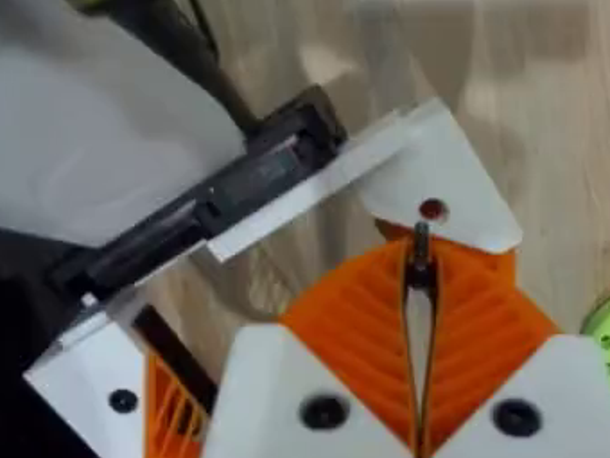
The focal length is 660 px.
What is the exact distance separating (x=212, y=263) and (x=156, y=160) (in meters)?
0.24

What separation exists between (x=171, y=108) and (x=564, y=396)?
113 mm

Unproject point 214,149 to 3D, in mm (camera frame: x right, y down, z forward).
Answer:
(-24, -22, 187)

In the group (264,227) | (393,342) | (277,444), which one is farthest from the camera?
(264,227)

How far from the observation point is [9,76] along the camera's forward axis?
12.5 cm

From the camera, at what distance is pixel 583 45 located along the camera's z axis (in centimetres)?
34.6

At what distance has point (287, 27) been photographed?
36.6 centimetres

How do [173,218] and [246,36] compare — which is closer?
[173,218]

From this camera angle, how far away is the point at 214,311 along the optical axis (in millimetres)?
424

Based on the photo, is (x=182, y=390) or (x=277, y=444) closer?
(x=277, y=444)

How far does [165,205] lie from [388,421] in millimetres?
95

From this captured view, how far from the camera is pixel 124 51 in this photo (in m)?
0.14

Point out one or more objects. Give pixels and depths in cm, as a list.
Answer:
- screw [418, 248]: 18.0 cm

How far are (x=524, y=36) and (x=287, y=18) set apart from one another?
13.0 cm

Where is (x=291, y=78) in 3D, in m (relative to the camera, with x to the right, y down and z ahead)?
(-0.007, -0.084, 0.373)

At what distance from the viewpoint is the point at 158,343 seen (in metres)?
0.24

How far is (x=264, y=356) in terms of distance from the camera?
5.99 inches

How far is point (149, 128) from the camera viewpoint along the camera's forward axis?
16.4cm
